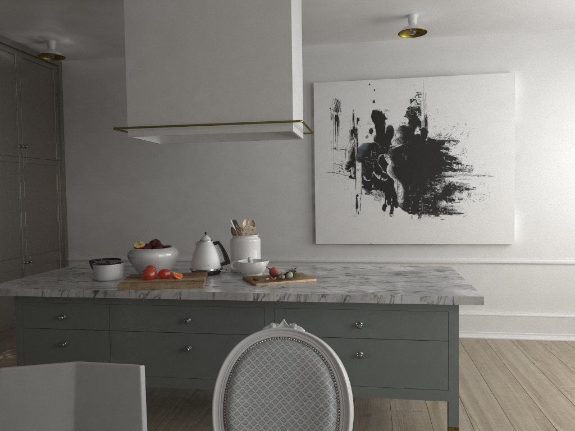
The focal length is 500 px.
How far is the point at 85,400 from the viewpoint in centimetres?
126

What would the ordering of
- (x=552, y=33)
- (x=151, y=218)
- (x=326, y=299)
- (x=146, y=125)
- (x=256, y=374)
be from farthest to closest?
(x=151, y=218) > (x=552, y=33) > (x=146, y=125) > (x=326, y=299) > (x=256, y=374)

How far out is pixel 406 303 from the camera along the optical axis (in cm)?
222

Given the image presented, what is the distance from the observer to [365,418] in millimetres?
2559

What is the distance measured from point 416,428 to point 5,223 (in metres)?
3.23

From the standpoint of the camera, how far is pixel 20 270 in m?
3.93

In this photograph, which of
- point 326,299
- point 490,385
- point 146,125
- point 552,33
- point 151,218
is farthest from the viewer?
point 151,218

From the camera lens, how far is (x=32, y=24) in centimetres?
348

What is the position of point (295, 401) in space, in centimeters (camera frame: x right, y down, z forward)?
(2, 46, 123)

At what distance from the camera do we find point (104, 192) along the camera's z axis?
4.43 meters

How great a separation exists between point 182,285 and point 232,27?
1.33m

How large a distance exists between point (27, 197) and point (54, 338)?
193 cm

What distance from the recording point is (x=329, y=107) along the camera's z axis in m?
4.04

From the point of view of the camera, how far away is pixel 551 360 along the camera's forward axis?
3.40 metres

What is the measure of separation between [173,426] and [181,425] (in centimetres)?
4

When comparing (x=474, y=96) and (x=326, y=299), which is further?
(x=474, y=96)

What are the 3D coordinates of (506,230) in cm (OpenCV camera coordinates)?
(170, 12, 386)

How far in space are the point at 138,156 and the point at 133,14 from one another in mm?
1870

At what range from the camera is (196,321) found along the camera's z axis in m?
2.38

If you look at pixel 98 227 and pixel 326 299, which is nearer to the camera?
pixel 326 299

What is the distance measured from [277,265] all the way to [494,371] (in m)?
1.57

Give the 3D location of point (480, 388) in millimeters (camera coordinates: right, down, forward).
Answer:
(1141, 1018, 2937)
